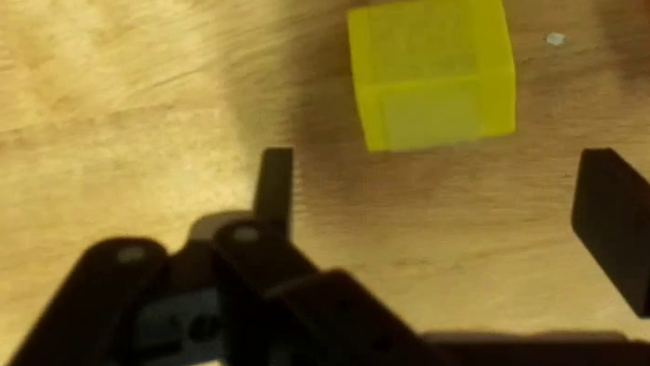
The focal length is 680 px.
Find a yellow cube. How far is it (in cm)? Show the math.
Pixel: (429, 44)
Endpoints: (353, 82), (513, 59)
Size in pixels = √((513 − 353)² + (82 − 59)²) = 162 px
Actual size ≈ 4.1 cm
Distance = focal length × actual size / size in pixels = 680 × 4.1 / 162 = 17.2 cm
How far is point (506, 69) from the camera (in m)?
0.17
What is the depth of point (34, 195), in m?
0.23
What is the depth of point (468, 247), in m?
0.23
